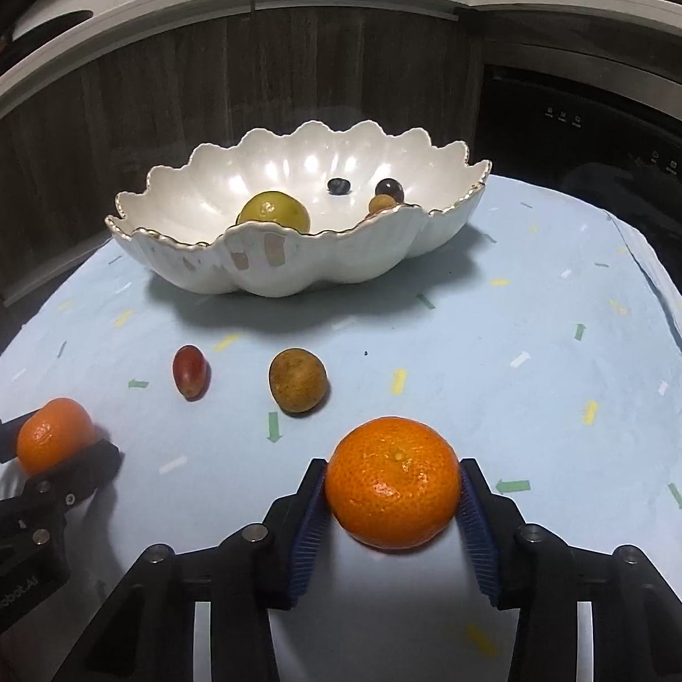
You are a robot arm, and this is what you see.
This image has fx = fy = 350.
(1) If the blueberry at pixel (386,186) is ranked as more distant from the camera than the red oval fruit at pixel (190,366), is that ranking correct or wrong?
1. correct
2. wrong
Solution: 1
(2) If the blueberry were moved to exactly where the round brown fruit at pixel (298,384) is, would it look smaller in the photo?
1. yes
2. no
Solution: 2
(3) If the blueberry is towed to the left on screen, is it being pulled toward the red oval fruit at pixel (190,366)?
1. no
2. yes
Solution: 2
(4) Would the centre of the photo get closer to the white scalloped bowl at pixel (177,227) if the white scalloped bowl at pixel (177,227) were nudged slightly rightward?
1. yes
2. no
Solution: 1
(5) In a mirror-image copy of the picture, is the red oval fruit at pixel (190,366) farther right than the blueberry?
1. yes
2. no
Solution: 1
